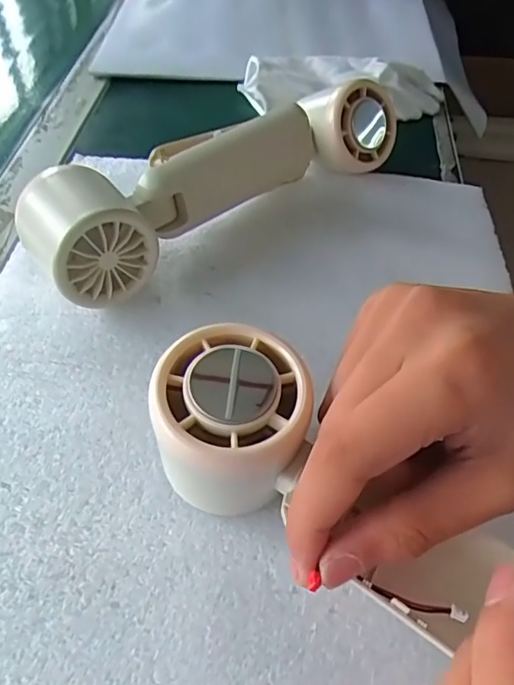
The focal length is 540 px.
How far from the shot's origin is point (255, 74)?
437 millimetres

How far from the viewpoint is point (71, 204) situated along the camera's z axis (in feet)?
0.886

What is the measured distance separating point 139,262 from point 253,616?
0.562 feet

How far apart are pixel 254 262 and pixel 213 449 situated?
15.4 centimetres

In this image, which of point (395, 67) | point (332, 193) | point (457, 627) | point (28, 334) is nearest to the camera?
point (457, 627)

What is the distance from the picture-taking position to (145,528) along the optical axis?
20.6 centimetres

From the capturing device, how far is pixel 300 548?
16.1 centimetres

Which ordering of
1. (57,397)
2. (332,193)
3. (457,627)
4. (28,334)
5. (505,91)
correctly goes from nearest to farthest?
(457,627), (57,397), (28,334), (332,193), (505,91)

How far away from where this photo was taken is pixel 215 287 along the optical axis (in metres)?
0.290

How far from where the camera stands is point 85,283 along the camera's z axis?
10.24 inches

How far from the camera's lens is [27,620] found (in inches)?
7.27

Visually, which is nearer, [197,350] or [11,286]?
[197,350]

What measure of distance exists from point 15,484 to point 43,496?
0.013m

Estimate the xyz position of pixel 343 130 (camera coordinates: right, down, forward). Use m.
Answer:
(0.054, -0.133, 0.337)

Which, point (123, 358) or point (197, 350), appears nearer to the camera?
point (197, 350)

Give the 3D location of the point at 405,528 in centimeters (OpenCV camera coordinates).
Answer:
(4.4, 5.5, 16.0)

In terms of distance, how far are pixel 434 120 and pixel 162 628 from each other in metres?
0.427

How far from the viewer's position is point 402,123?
0.445 meters

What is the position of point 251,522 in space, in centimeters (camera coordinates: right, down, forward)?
(-0.2, 6.9, 20.8)

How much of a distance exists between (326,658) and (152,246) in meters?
0.193

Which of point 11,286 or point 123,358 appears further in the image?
point 11,286

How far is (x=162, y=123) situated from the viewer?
1.471 ft
